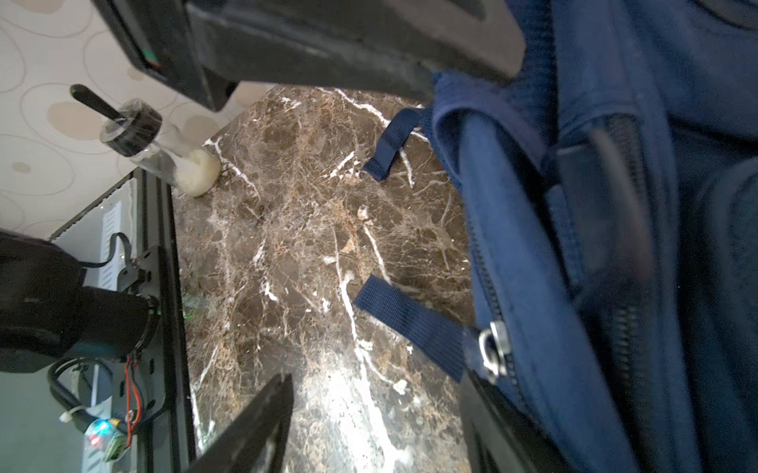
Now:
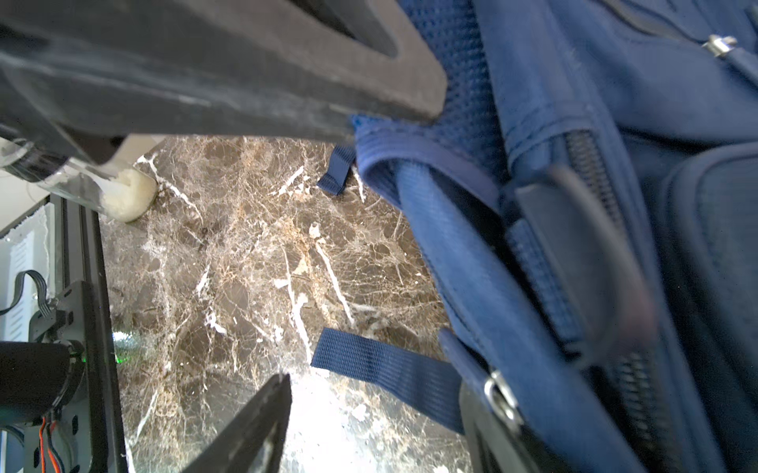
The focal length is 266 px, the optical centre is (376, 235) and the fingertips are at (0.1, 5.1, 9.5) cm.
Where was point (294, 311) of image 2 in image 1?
[341, 287]
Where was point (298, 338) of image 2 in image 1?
[344, 311]
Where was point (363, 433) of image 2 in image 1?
[403, 406]
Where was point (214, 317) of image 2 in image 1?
[268, 286]
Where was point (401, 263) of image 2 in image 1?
[448, 248]
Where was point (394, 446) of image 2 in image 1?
[433, 423]
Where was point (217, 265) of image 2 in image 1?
[272, 239]
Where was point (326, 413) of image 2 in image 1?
[369, 383]
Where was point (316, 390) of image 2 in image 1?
[359, 361]
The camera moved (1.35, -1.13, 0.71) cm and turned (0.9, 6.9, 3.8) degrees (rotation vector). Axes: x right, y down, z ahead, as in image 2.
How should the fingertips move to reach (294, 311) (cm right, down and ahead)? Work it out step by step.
In image 1: (341, 287)
Lens distortion: small
Without the rotation = (341, 287) rotated by (-0.9, -6.9, -3.8) degrees = (311, 296)
Parallax in x = 311 − 294 = 17 px
Pixels from centre = 311 − 376 = -65 px
Depth = (focal length × move right − pixels from centre × move ahead) / parallax = (266 × 1.35 − (-65) × 0.71) / 17 = (359.1 − (-46.15)) / 17 = 405.25 / 17 = 23.8 cm
Right of the camera ≈ -7.3 cm
Down from the camera ≈ 6.4 cm
Offset = (right, down, depth) − fingertips = (-7.3, 6.4, 23.8) − (0.1, 5.1, 9.5) = (-7.4, 1.3, 14.3) cm
Is that point where the fingertips would close? no
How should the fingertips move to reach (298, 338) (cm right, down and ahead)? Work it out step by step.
In image 1: (344, 311)
Lens distortion: small
Without the rotation = (344, 311) rotated by (-0.9, -6.9, -3.8) degrees = (316, 320)
Parallax in x = 316 − 298 = 18 px
Pixels from centre = 316 − 376 = -60 px
Depth = (focal length × move right − pixels from centre × move ahead) / parallax = (266 × 1.35 − (-60) × 0.71) / 18 = (359.1 − (-42.6)) / 18 = 401.7 / 18 = 22.3 cm
Right of the camera ≈ -6.5 cm
Down from the camera ≈ 8.0 cm
Offset = (right, down, depth) − fingertips = (-6.5, 8.0, 22.3) − (0.1, 5.1, 9.5) = (-6.6, 2.9, 12.8) cm
Is that point where the fingertips would close? no
